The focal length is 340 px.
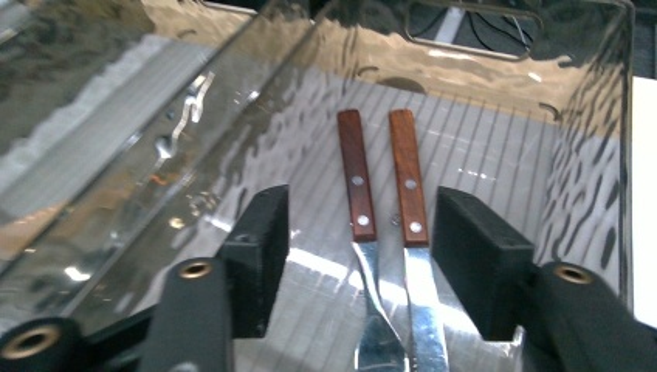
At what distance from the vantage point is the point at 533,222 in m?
0.19

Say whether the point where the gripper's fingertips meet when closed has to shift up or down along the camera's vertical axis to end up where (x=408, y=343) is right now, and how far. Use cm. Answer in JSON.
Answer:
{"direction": "down", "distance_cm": 7.0}

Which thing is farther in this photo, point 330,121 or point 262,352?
point 330,121

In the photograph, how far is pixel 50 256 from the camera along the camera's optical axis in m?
0.13

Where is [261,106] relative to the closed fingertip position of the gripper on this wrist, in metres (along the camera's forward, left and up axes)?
(0.052, 0.042, 0.046)

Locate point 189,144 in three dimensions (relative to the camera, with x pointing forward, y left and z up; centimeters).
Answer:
(18.2, 7.5, 2.2)

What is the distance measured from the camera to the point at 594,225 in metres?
0.13

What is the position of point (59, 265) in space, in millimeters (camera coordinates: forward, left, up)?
(136, 109, -32)

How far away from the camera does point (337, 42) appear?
0.22m

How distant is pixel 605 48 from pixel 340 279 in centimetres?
19.6

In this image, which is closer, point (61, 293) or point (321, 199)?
point (61, 293)

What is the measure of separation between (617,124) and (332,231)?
141mm

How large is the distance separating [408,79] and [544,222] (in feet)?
0.46

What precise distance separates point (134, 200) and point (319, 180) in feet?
0.35

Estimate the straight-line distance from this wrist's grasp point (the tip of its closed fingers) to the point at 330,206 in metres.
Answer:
0.10

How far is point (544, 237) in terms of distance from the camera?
177 millimetres

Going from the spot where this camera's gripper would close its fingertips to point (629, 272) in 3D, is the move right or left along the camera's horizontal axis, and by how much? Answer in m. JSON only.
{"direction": "right", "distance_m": 0.084}

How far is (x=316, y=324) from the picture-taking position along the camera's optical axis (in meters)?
0.17

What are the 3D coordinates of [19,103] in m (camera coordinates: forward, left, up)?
(0.254, 0.234, 0.063)

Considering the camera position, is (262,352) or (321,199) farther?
(321,199)

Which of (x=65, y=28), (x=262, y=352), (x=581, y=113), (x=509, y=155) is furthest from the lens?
(x=65, y=28)

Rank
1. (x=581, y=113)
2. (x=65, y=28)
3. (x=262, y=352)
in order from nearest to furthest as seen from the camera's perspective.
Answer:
(x=262, y=352), (x=581, y=113), (x=65, y=28)

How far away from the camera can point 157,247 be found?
0.13 meters

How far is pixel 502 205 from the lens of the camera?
0.649ft

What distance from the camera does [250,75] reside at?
0.689 feet
